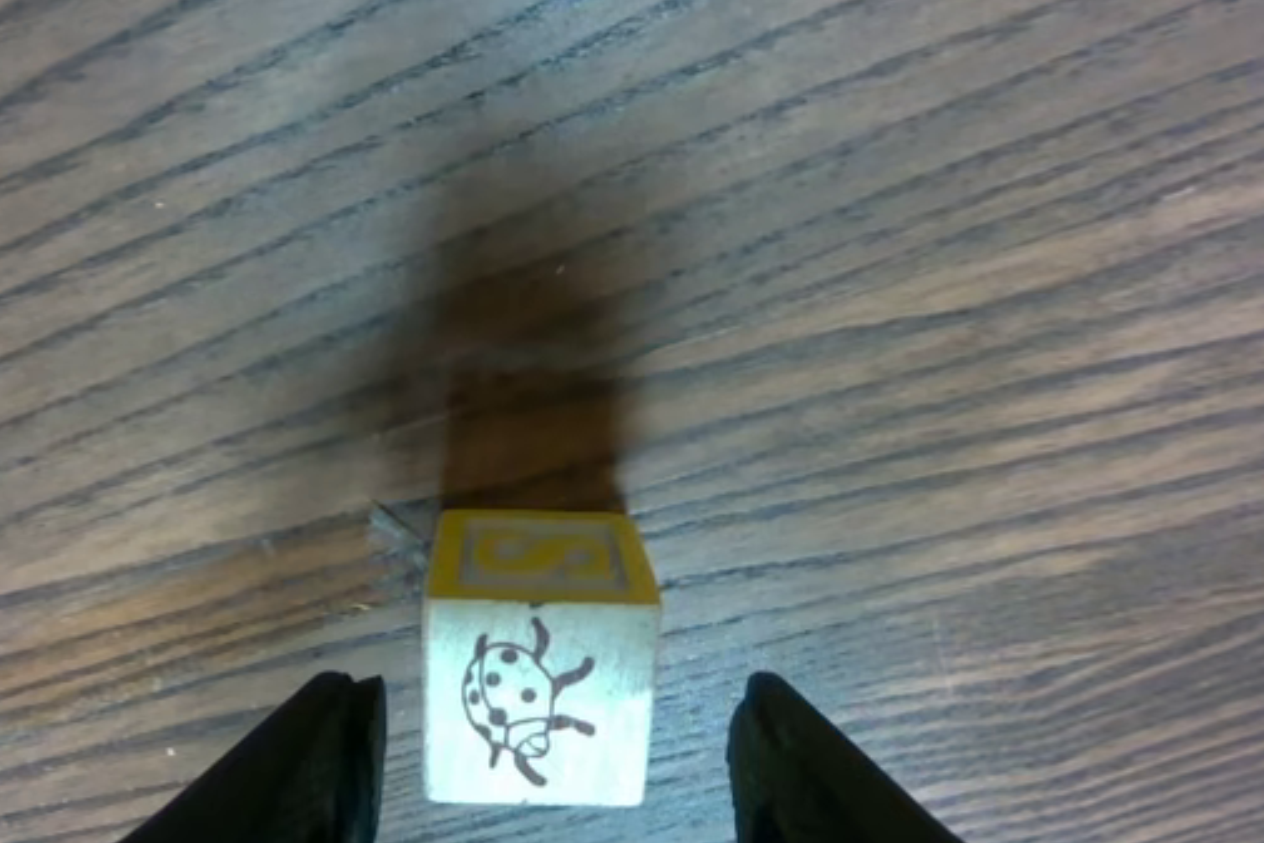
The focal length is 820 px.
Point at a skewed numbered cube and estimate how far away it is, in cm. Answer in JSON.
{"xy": [542, 590], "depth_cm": 10.2}
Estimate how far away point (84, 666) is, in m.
0.136
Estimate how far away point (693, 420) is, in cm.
12.5
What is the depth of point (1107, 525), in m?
0.131
